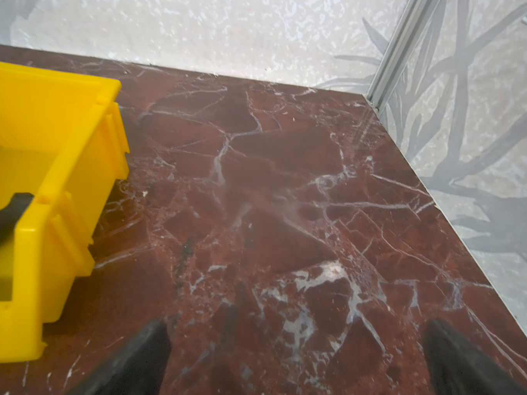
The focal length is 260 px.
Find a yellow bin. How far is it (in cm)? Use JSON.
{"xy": [27, 130], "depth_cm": 22.6}
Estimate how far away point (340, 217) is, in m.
0.287
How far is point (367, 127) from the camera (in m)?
0.430
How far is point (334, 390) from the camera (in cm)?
17.9
